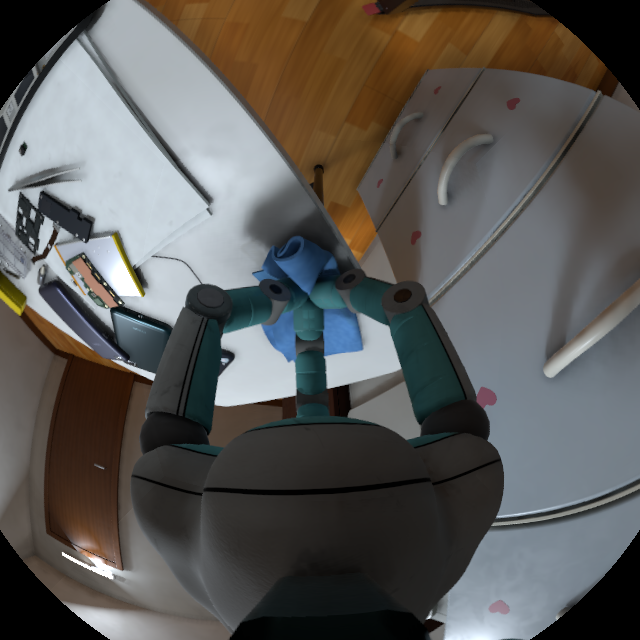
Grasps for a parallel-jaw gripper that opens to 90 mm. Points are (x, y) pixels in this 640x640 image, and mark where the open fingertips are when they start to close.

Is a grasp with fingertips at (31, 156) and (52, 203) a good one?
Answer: No

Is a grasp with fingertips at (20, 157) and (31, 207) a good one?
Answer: Yes

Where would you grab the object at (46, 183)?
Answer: [[37, 161], [45, 197]]

